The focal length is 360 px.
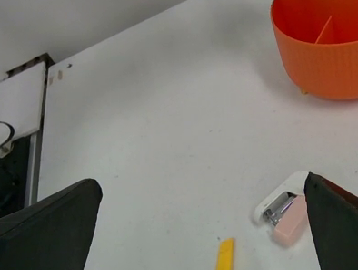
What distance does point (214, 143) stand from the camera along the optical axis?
42.3 centimetres

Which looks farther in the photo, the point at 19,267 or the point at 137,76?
the point at 137,76

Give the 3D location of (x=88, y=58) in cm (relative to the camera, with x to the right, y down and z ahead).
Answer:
(-16.0, -13.5, 66.1)

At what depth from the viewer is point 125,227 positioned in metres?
0.40

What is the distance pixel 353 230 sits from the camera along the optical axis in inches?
3.71

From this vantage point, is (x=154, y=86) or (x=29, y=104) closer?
(x=154, y=86)

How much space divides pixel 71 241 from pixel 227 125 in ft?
1.07

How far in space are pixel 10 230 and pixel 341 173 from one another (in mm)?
313

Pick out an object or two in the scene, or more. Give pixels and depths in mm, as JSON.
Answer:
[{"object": "cup", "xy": [349, 17], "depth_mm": 328}]

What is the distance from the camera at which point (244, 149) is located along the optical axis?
1.312 ft

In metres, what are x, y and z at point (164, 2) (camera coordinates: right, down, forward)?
(-0.026, -0.249, 0.687)

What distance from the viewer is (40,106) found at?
618 mm

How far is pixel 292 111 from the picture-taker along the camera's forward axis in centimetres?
40.5

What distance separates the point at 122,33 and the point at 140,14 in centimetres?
5.8

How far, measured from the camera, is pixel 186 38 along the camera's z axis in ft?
1.90

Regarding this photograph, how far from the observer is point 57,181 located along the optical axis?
0.49 meters

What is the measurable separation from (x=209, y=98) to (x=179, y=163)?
0.337 ft

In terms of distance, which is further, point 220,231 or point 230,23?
point 230,23
